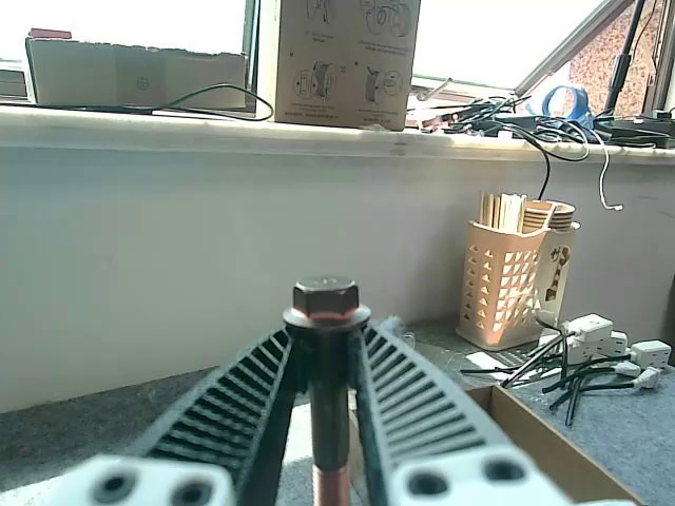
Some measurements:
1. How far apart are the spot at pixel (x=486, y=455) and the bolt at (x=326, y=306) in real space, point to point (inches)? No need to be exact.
2 in
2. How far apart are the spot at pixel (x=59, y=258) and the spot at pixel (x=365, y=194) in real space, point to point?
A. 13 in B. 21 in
A
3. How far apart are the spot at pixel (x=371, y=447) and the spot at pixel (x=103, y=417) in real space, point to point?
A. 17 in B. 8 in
A
